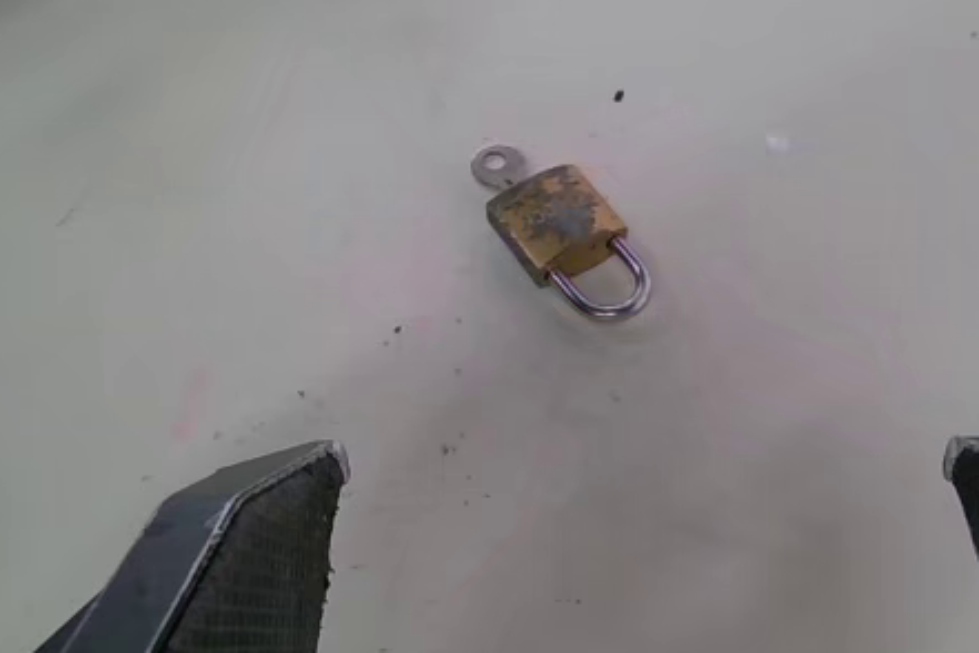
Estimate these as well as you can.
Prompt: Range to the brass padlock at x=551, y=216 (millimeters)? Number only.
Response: 193

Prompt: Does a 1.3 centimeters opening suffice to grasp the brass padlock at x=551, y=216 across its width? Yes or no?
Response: No.

